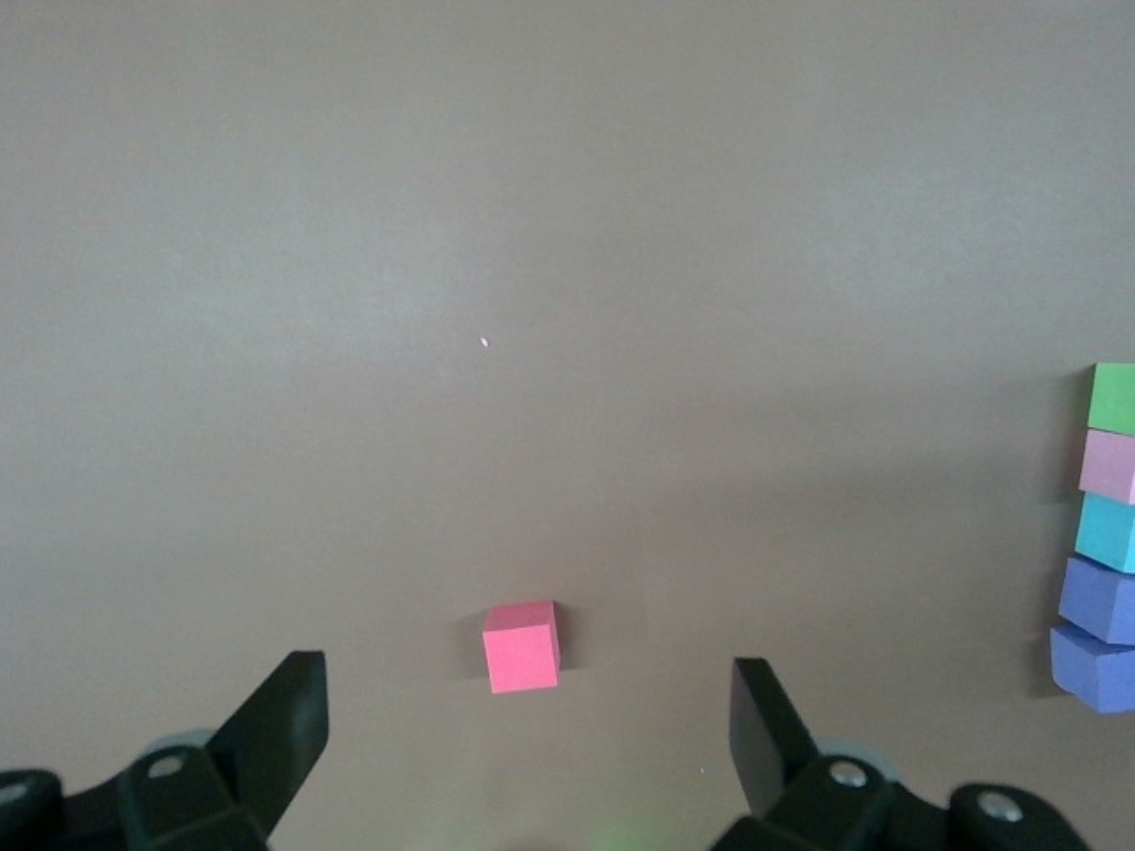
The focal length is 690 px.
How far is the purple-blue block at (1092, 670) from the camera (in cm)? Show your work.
Physical size ≈ 6.4 cm
Endpoints: (1092, 637), (1092, 708)
Apparent size = 708 - 637 = 71 px
Distance = focal length * physical size / apparent size = 690 * 6.4 / 71 = 62.2 cm
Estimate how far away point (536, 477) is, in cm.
64.8
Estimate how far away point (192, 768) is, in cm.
10.6
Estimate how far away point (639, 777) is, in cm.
69.6
